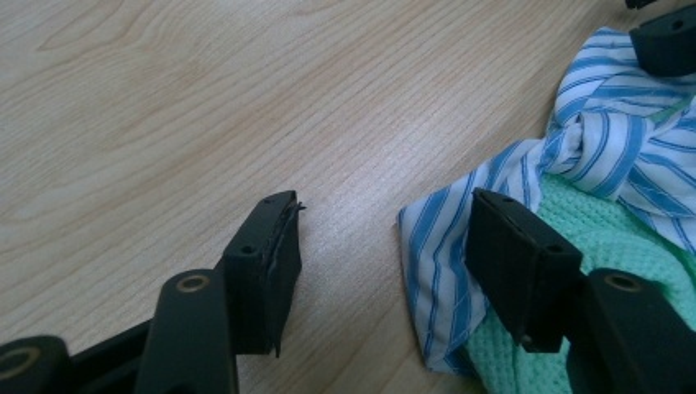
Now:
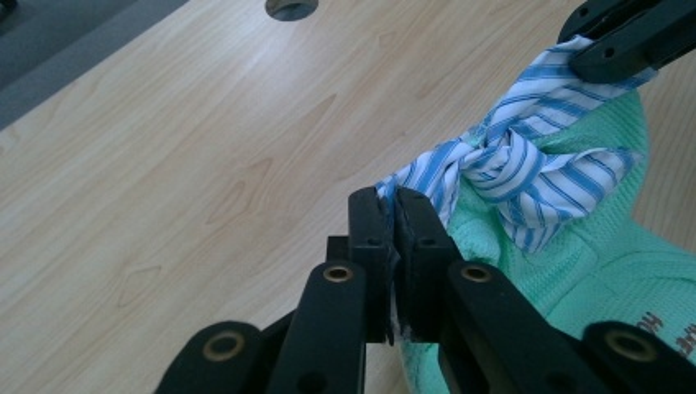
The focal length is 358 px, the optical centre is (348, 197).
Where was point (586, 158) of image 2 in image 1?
out of view
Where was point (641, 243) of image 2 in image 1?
out of view
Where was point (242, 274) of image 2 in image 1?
[87, 146]
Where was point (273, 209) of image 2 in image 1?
[169, 44]
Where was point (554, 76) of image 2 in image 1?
moved
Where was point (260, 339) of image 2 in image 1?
on the gripper
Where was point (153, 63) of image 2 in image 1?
out of view
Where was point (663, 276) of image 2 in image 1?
out of view
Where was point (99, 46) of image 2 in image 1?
out of view
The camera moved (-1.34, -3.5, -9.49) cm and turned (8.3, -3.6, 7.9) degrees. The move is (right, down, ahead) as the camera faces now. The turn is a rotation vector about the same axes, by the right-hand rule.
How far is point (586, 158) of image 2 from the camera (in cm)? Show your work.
Match in image 1: out of view, so can't triangulate
Estimated depth ≈ 12.3 cm
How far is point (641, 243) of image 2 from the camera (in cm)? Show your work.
Match in image 1: out of view, so can't triangulate
Estimated depth ≈ 20.3 cm
